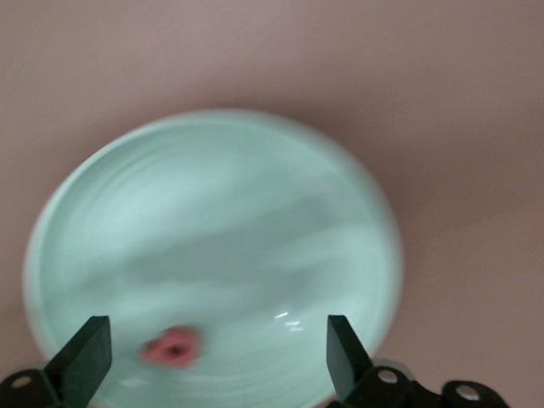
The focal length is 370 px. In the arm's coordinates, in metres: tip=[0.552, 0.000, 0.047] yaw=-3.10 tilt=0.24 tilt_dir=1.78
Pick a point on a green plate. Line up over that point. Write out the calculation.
Green plate: at (221, 199)
Where the gripper would land: (221, 261)
Error right in the image ≈ 0.003 m
Error up in the image ≈ 0.038 m
Image right, in the arm's axes = (cos(yaw), sin(yaw)) = (cos(-3.10), sin(-3.10)) = (-0.999, -0.042)
Image up, in the arm's axes = (-sin(yaw), cos(yaw)) = (0.042, -0.999)
Move = error right × image right + error up × image up = 0.003 × (-0.999, -0.042) + 0.038 × (0.042, -0.999) = (-0.001, -0.038) m
Goal = tip + move = (0.552, 0.000) + (-0.001, -0.038) = (0.551, -0.038) m
Distance to move = √((-0.001)² + (-0.038)²) = 0.038 m
Lined up before moving (within 0.02 m)? 0.038 ≥ 0.02, so no
